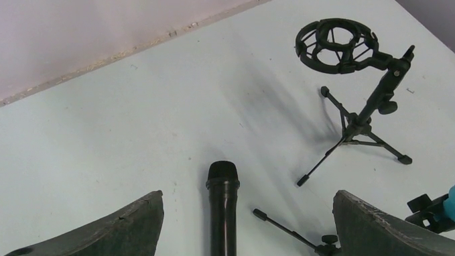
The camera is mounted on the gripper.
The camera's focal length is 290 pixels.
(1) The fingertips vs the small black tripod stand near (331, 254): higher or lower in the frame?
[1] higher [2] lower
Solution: 1
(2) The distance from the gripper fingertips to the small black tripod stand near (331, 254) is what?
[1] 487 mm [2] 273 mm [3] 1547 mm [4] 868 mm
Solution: 2
